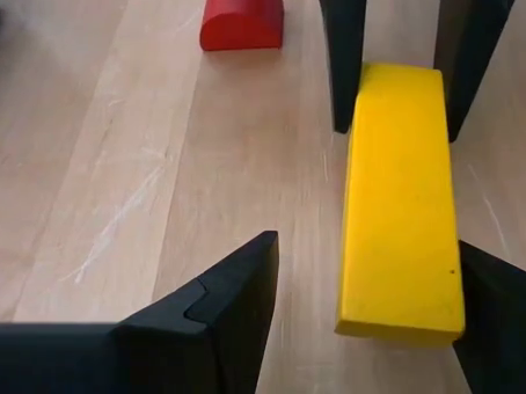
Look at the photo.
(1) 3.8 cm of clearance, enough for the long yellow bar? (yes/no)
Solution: yes
